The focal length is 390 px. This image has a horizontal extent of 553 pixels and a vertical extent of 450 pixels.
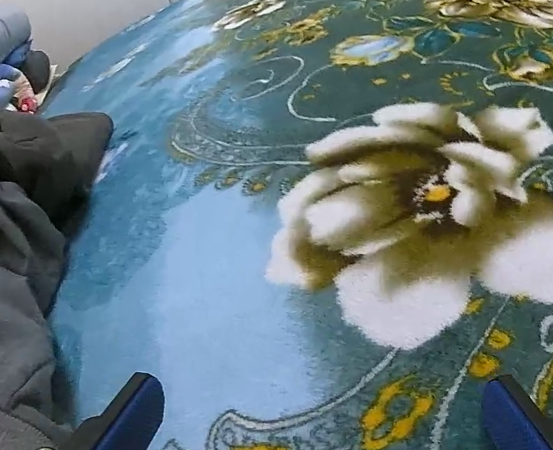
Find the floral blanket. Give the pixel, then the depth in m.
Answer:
(376, 85), 0.264 m

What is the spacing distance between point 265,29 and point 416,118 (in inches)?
13.69

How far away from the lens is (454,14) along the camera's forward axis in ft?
1.006

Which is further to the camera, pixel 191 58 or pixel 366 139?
pixel 191 58

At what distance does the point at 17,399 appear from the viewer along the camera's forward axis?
0.154m

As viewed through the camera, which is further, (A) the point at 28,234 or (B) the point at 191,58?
(B) the point at 191,58

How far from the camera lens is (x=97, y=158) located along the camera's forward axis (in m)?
0.403

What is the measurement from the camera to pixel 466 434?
0.332 ft

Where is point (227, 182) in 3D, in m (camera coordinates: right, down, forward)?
(-0.033, -0.029, 0.257)

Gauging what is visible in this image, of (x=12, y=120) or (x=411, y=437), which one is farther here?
(x=12, y=120)

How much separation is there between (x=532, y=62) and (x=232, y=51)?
362 millimetres

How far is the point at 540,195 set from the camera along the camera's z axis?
0.479 feet

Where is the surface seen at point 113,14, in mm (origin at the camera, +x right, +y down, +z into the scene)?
(-771, -980, 1483)

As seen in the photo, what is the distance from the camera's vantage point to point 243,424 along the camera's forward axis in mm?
138

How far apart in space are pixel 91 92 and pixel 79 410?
0.744 m

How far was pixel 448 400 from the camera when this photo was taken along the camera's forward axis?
0.366 feet

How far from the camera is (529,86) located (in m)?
0.197

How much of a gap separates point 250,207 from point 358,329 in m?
0.107
